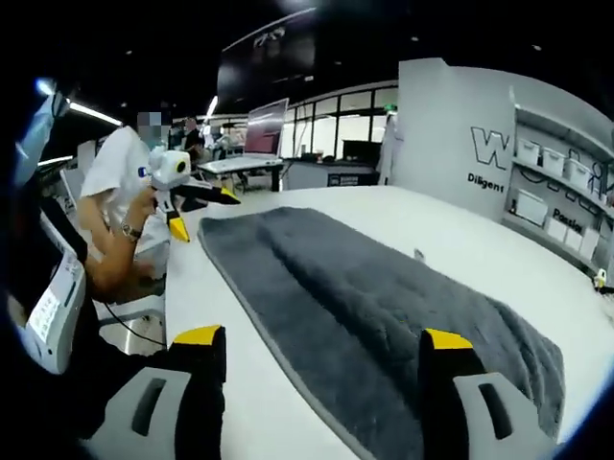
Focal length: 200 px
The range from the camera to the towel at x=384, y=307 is 227 mm.
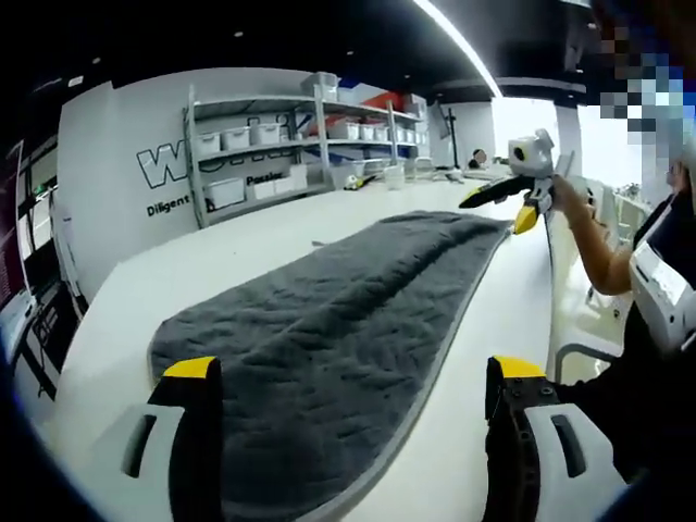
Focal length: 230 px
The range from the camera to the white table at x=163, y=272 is 445 mm.
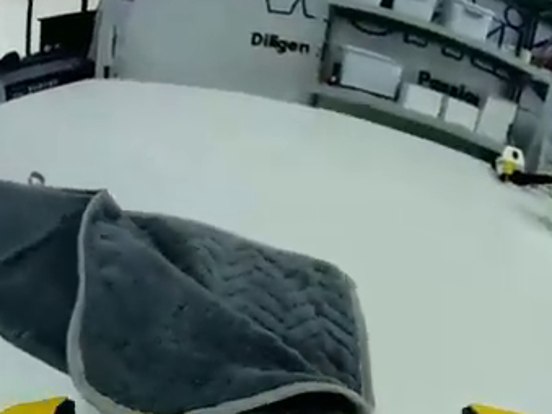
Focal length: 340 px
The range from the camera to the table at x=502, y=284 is 322 mm.
